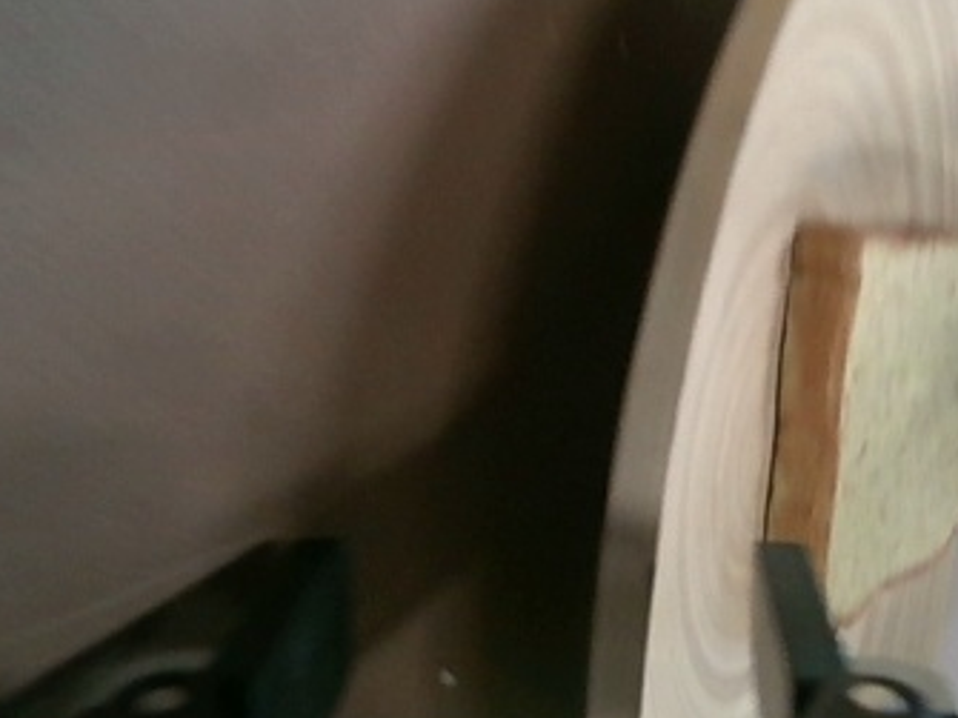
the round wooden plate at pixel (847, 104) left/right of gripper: right
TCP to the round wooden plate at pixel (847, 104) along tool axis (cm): 14.4
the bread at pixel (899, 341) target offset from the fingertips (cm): right 9.2, then up 1.3, then forward 15.9
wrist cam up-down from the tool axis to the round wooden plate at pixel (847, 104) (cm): up 8.1
